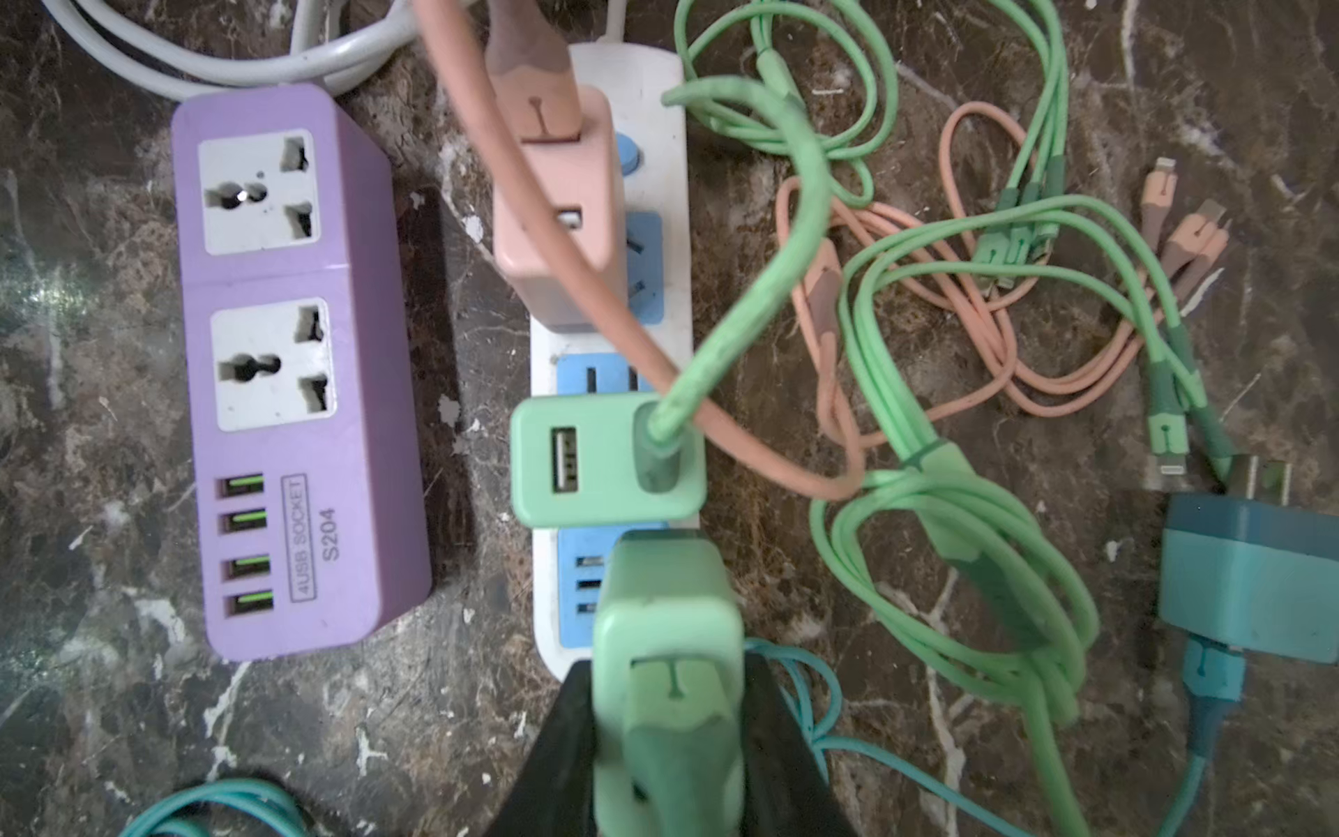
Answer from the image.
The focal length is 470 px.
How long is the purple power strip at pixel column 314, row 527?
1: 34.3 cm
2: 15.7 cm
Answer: 2
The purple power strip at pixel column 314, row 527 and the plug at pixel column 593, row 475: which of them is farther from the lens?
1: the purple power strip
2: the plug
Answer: 1
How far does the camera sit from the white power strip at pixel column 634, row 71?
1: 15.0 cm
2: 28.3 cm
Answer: 1
